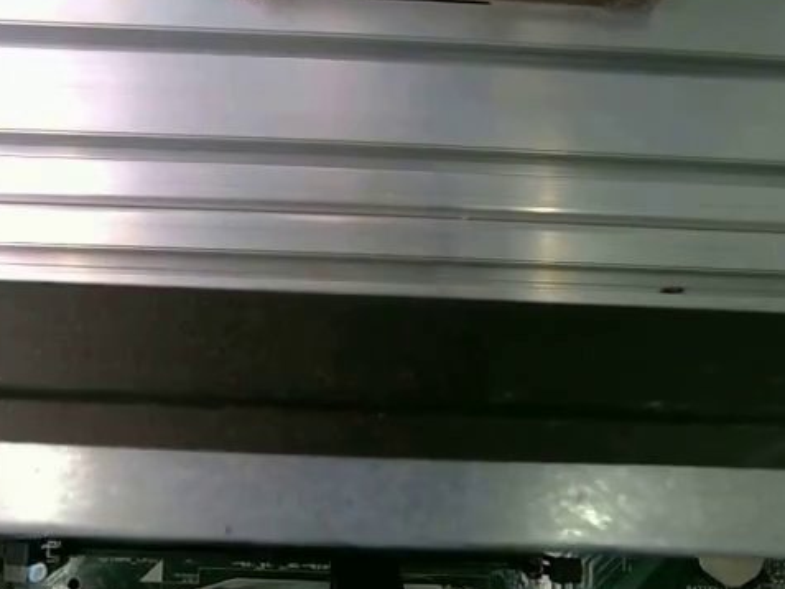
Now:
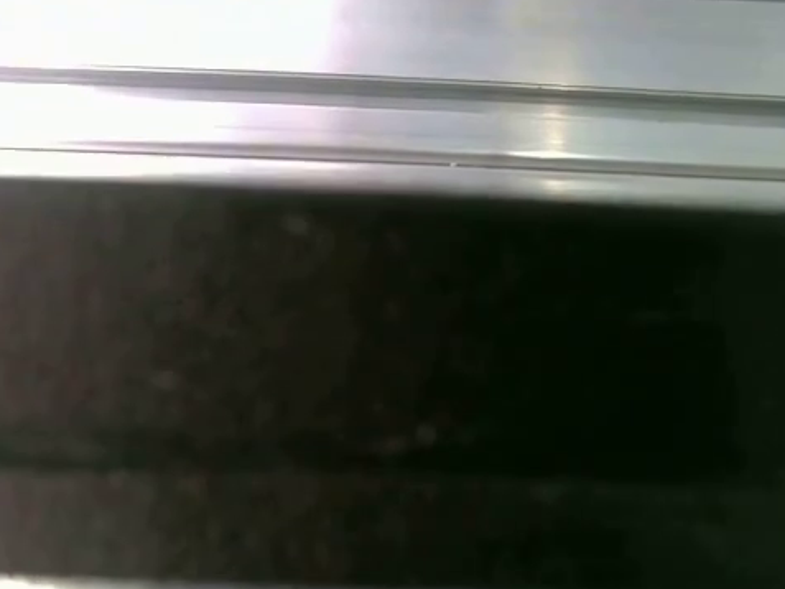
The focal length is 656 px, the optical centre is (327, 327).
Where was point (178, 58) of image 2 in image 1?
[206, 133]
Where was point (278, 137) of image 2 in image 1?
[297, 202]
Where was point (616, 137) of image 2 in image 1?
[602, 199]
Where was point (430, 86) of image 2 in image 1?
[433, 155]
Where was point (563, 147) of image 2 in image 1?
[555, 208]
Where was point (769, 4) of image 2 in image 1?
[735, 79]
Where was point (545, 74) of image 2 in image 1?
[537, 144]
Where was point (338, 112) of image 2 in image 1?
[350, 180]
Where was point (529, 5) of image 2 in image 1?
[520, 83]
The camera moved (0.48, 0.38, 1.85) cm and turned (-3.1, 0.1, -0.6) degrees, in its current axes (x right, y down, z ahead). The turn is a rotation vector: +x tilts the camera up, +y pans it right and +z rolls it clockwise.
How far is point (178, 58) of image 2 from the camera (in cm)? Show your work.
Match in image 1: (206, 133)
Lens distortion: small
With the camera's turn undone = (206, 133) rotated by (3.1, -0.1, 0.6) degrees = (205, 92)
Shift in y = 92 - 58 = 34 px
Pixels from centre = 92 - 327 = -235 px
Depth = (focal length × move down - pixels from centre × move ahead) / shift = (656 × 0.38 - (-235) × 1.85) / 34 = (249.28 - (-434.75)) / 34 = 684.03 / 34 = 20.1 cm
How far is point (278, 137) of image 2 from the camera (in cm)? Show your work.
Match in image 1: (297, 202)
Lens distortion: small
With the camera's turn undone = (297, 202) rotated by (3.1, -0.1, 0.6) degrees = (297, 164)
Shift in y = 164 - 137 = 27 px
Pixels from centre = 164 - 327 = -163 px
Depth = (focal length × move down - pixels from centre × move ahead) / shift = (656 × 0.38 - (-163) × 1.85) / 27 = (249.28 - (-301.55)) / 27 = 550.83 / 27 = 20.4 cm
